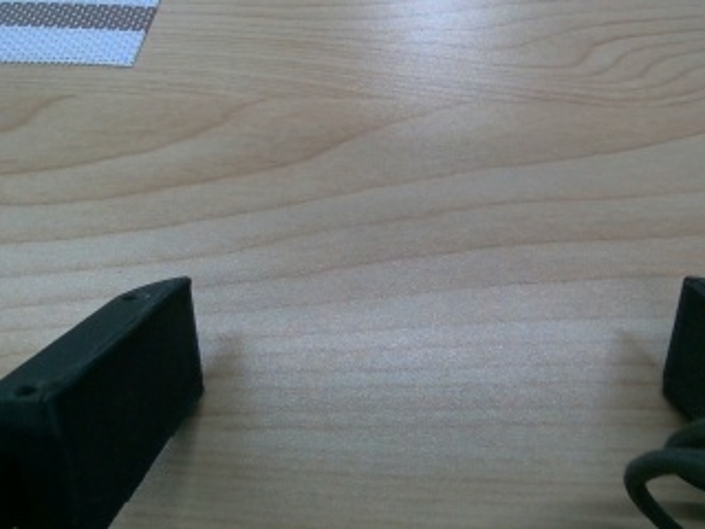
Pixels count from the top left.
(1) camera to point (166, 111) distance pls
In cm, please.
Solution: 15.5 cm
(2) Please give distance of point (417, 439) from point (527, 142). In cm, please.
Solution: 9.1 cm
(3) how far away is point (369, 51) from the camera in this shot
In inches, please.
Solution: 6.4 in
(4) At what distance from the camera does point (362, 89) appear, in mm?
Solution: 155 mm
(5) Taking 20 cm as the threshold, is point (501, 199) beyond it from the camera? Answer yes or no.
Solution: no
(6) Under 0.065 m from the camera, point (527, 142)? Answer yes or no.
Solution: no
